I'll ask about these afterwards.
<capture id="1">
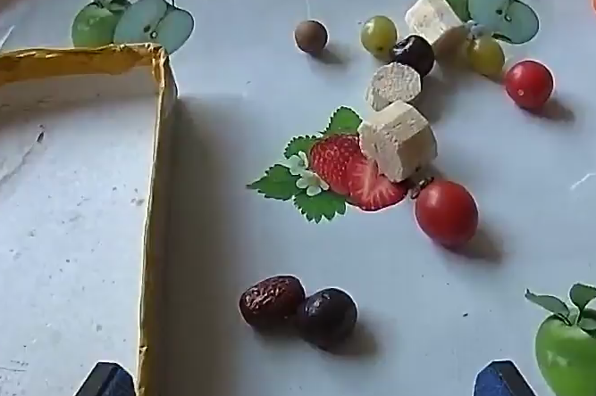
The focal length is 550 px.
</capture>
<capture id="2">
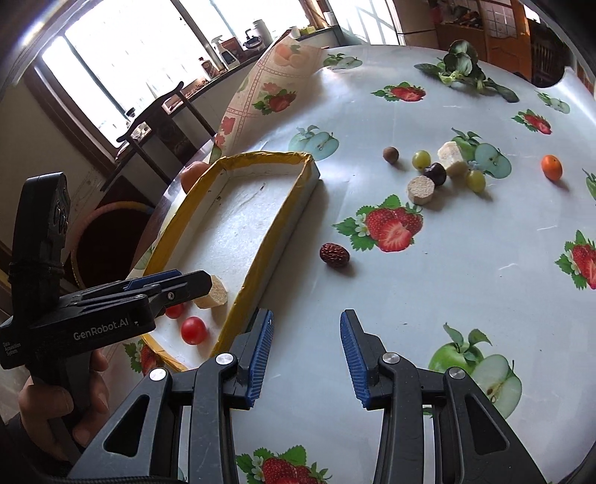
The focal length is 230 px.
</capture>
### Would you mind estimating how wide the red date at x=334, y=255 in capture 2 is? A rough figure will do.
3 cm

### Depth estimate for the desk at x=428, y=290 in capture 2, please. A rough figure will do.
17 cm

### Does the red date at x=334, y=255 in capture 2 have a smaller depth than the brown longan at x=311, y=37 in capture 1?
Yep

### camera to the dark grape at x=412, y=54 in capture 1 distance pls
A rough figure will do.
32 cm

